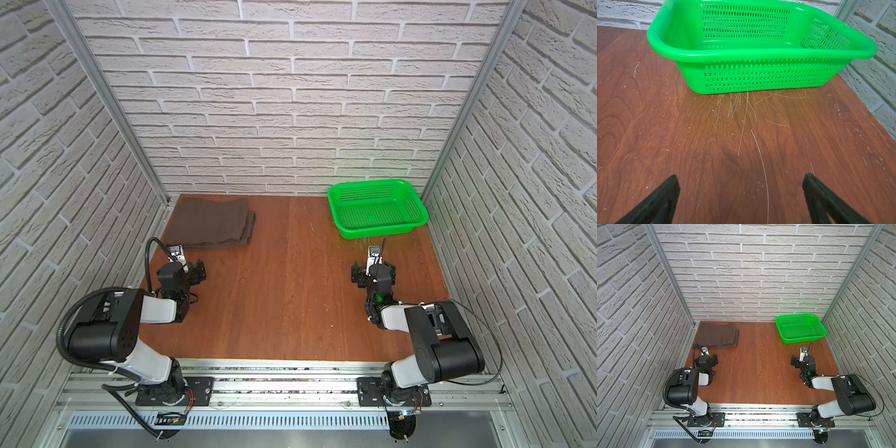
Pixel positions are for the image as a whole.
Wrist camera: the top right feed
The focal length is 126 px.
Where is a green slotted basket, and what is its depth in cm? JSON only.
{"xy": [743, 52], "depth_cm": 15.7}
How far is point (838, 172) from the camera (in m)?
0.177
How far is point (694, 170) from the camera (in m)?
0.160
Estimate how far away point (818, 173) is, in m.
0.173
